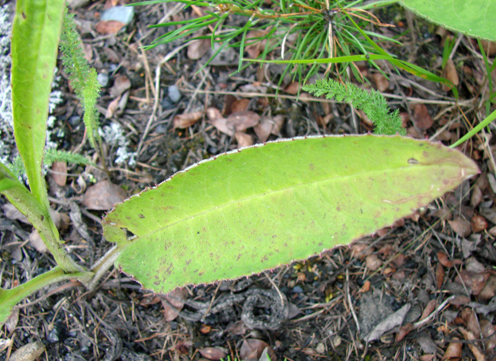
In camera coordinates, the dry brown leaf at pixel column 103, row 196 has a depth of 17 centimetres.
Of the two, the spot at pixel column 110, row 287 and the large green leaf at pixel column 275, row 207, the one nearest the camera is the large green leaf at pixel column 275, row 207.
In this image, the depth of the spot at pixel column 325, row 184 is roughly 13 centimetres.
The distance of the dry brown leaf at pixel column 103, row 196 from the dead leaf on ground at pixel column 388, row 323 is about 12 centimetres.
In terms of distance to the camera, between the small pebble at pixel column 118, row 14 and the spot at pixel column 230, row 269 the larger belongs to the small pebble at pixel column 118, row 14.
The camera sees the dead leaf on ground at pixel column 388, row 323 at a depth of 16 centimetres.
